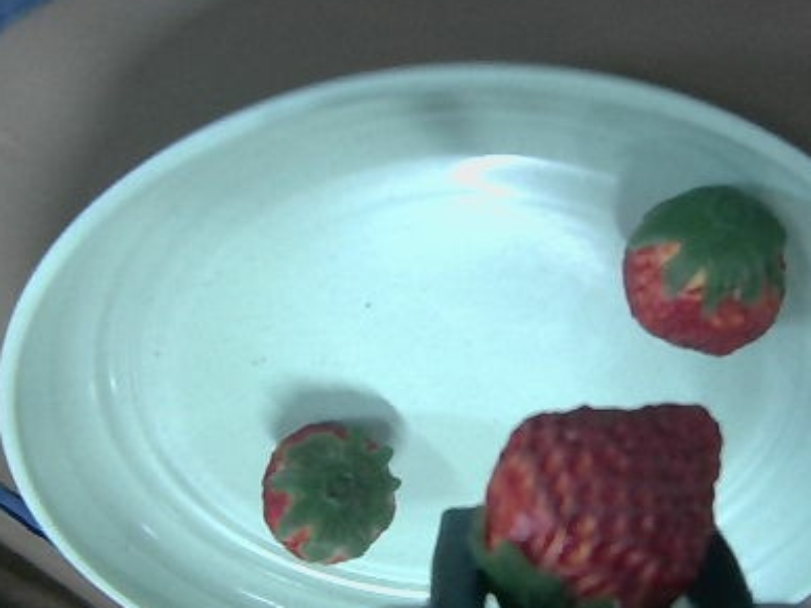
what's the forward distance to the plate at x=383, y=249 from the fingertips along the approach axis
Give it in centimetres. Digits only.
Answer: 4.3
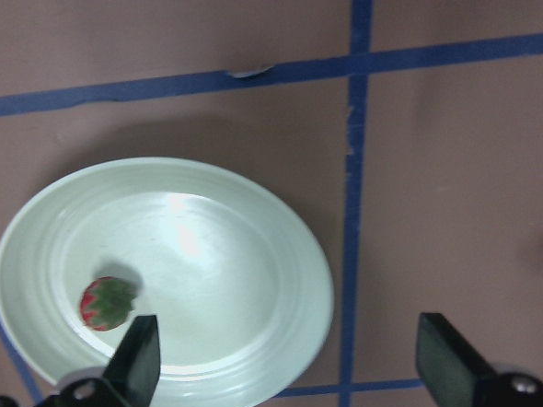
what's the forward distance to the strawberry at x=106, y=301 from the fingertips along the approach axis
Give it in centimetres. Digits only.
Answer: 8.3
